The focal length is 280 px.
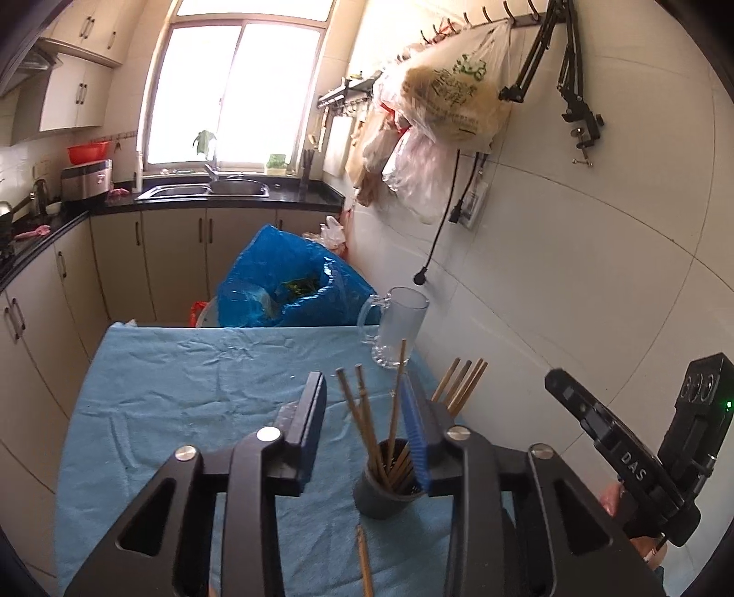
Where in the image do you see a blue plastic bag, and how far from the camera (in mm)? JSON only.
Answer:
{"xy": [294, 280], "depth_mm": 861}

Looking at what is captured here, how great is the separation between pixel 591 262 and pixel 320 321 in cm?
59.9

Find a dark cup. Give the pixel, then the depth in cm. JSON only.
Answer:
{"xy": [381, 496], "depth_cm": 25.5}

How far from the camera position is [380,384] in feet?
1.73

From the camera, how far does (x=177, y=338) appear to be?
0.48 m

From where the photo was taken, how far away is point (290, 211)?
4.448 feet

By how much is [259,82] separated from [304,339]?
183.6 centimetres

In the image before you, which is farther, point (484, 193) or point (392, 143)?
point (392, 143)

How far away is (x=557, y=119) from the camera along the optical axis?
34.6cm

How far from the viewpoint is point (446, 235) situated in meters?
0.69

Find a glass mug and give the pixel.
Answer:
(397,324)

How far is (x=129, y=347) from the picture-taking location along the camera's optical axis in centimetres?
41.4

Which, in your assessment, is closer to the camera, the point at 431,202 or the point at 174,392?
the point at 174,392

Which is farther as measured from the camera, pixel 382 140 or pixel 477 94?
pixel 382 140

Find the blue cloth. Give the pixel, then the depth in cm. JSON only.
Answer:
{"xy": [184, 391], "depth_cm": 39.0}

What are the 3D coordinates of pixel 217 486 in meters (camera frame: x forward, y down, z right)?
(0.063, 0.053, -0.044)

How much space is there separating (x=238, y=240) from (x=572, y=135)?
143.2 centimetres

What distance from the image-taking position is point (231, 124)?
145.4cm

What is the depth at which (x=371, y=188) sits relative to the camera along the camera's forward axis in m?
1.02

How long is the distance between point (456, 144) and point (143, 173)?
2009 millimetres

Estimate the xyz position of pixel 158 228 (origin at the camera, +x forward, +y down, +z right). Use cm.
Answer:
(110.8, -40.3, -104.6)
